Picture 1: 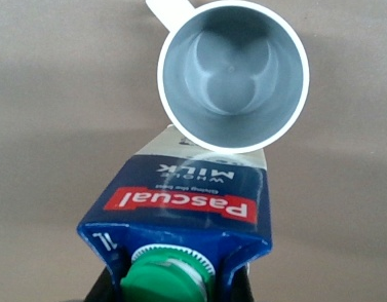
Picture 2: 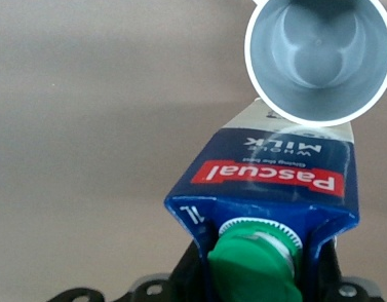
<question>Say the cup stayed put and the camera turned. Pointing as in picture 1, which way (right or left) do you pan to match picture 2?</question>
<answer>left</answer>
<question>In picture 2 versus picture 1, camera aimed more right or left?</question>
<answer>left</answer>
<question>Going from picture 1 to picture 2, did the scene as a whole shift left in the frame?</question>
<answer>no</answer>
